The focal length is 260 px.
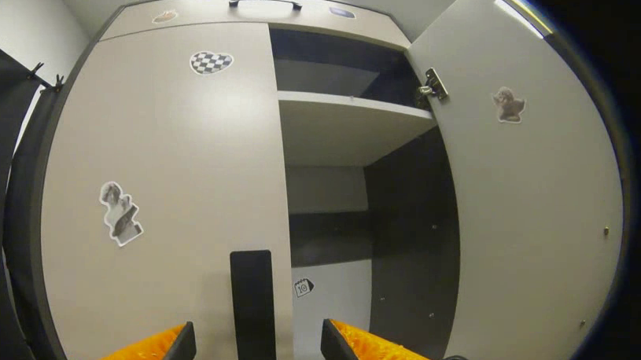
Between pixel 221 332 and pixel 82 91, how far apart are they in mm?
313

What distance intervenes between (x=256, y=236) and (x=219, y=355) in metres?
0.120

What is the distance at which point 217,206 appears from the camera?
180mm

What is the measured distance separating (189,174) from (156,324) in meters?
0.143

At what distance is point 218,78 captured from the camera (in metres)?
0.216

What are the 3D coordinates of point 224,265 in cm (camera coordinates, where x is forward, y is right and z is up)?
(16.8, -7.1, -7.2)

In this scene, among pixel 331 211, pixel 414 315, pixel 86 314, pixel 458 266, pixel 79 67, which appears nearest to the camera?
pixel 86 314

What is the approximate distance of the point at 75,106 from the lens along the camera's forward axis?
0.158m

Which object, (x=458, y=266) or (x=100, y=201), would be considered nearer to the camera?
(x=100, y=201)

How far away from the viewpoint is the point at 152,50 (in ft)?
0.680

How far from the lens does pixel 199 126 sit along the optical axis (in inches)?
7.66

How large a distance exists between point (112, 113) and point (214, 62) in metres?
0.119

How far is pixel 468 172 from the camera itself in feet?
0.904

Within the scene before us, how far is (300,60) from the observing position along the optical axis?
383mm

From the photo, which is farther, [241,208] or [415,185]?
[415,185]

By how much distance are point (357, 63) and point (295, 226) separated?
1.227 feet

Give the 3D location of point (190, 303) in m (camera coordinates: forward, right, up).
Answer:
(0.150, -0.095, -0.106)

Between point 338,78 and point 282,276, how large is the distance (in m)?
0.420

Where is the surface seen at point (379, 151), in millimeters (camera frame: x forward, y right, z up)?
(466, 112, 63)

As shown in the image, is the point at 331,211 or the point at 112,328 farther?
the point at 331,211

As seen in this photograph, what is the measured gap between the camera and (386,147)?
444 millimetres

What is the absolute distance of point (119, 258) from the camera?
0.461ft

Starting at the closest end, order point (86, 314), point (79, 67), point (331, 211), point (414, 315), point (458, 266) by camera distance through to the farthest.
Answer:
point (86, 314) → point (79, 67) → point (458, 266) → point (414, 315) → point (331, 211)
